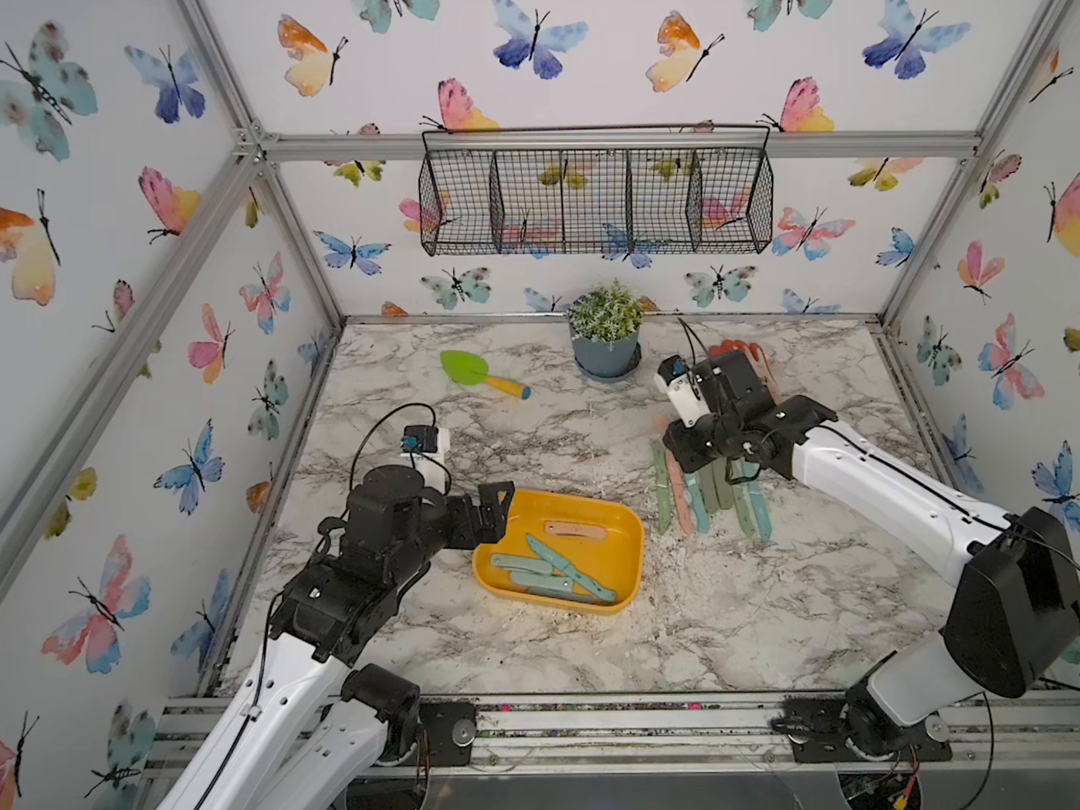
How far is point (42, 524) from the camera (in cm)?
54.1
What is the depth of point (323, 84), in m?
0.898
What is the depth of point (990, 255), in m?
0.974
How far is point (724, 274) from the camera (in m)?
1.218
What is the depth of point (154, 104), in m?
0.774
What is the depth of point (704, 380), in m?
0.680
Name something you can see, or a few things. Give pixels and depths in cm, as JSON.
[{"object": "green toy garden trowel", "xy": [468, 368], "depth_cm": 115.5}, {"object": "potted green plant", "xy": [606, 321], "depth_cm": 101.2}, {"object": "aluminium base rail", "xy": [517, 733], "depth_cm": 76.6}]
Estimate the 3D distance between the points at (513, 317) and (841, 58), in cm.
75.5
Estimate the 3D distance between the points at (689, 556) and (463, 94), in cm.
80.7
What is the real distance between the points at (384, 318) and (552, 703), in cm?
84.0
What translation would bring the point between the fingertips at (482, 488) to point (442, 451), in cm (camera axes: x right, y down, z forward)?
-2.9, -6.0, -9.1
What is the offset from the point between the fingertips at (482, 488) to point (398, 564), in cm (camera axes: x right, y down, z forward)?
-5.0, 4.0, -18.2
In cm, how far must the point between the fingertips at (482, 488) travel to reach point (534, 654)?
26.4
